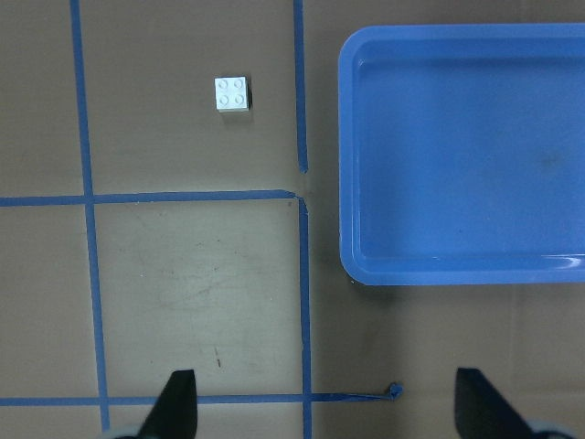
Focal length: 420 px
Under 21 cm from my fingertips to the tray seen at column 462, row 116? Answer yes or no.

No.

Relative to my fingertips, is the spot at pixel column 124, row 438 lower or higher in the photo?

Lower.

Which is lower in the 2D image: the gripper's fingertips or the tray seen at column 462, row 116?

The gripper's fingertips.

